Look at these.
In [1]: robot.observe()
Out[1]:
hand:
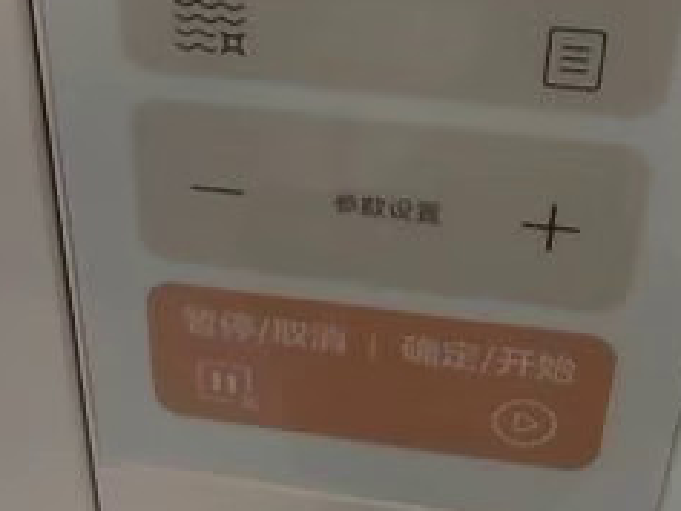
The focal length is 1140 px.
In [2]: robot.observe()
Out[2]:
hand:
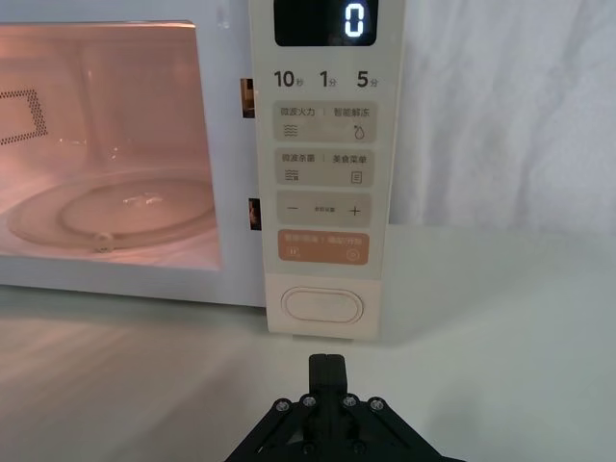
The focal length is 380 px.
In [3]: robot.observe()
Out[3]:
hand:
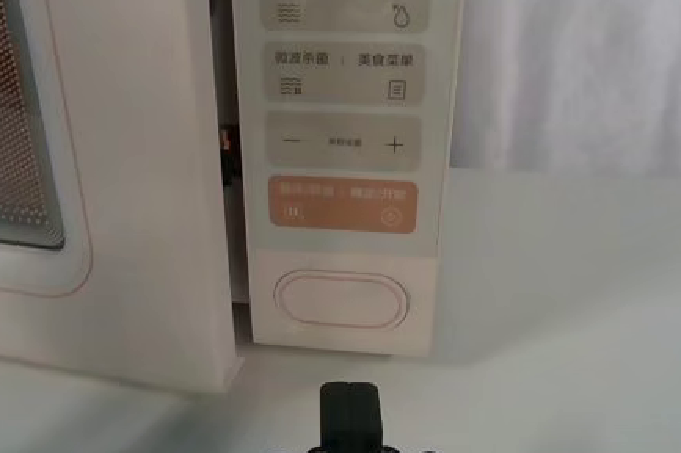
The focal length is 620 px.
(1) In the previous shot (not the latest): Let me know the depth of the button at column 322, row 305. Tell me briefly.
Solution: Around 0.264 m.
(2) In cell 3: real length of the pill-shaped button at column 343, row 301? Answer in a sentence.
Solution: It comes to about 0.057 m.
